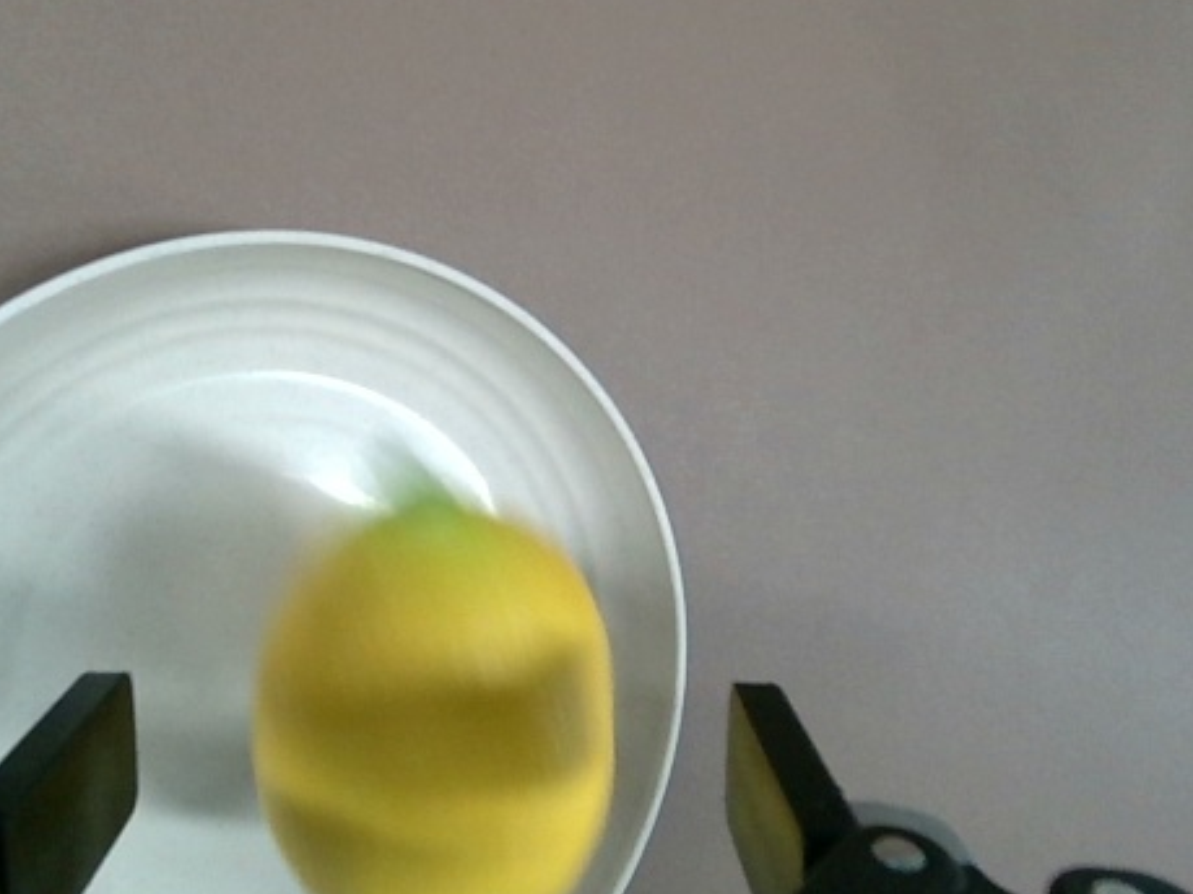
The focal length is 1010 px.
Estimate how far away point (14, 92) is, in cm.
21.3
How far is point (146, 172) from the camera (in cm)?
22.3
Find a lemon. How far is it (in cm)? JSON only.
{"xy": [430, 723], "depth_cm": 17.0}
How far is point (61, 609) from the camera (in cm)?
20.7
